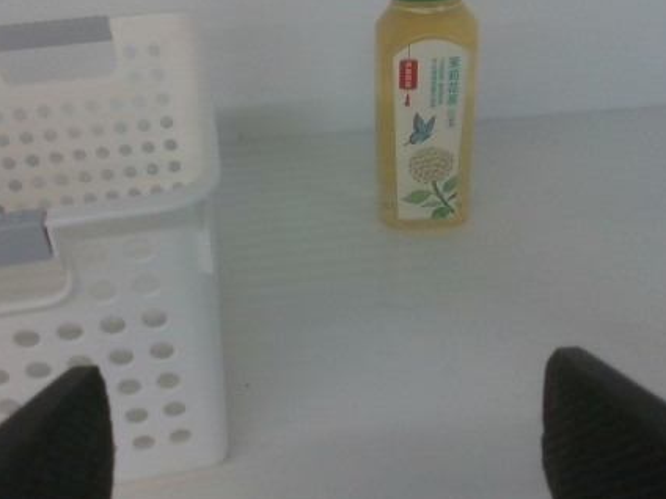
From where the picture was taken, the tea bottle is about 0.420 metres away.
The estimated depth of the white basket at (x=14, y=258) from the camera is 0.215 metres.
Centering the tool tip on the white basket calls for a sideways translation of 0.094 metres to the left.
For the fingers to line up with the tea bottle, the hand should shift 0.065 metres to the right.
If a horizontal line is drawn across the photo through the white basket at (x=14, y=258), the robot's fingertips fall below it.
